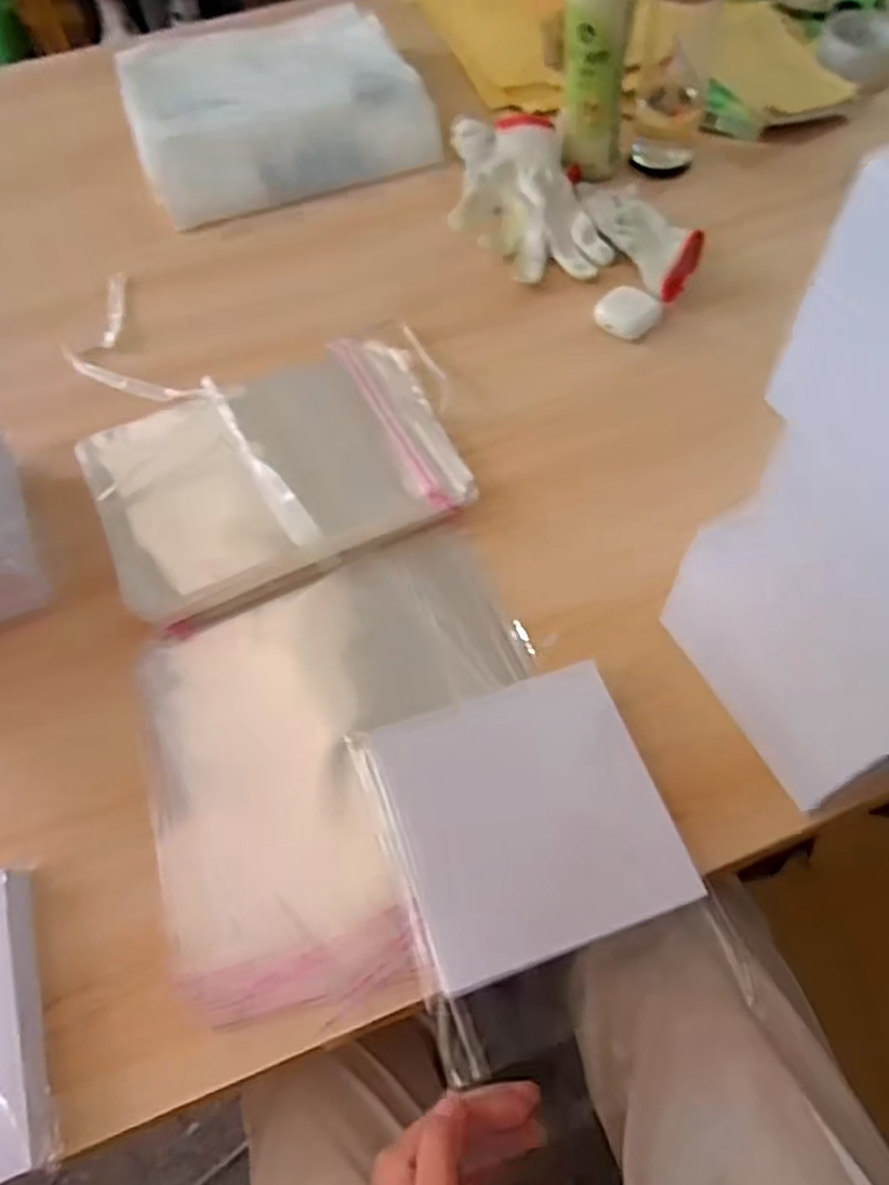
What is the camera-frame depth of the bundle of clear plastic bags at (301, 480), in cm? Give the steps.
Edge pixels: (107, 542), (440, 421)
Actual size across the view ≈ 27.3 cm
Size in the image = √((440 − 107)² + (542 − 421)²) = 354 px
Focal length ≈ 770 px
Distance = focal length × actual size / size in the image = 770 × 27.3 / 354 = 59.4 cm
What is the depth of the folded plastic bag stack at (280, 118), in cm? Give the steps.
Edge pixels: (133, 143), (418, 72)
Actual size across the view ≈ 32.6 cm
Size in the image = √((418 − 133)² + (143 − 72)²) = 294 px
Distance = focal length × actual size / size in the image = 770 × 32.6 / 294 = 85.4 cm
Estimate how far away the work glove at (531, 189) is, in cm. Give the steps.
Edge pixels: (460, 117), (541, 281)
Actual size across the view ≈ 17.9 cm
Size in the image = √((541 − 460)² + (281 − 117)²) = 183 px
Distance = focal length × actual size / size in the image = 770 × 17.9 / 183 = 75.3 cm
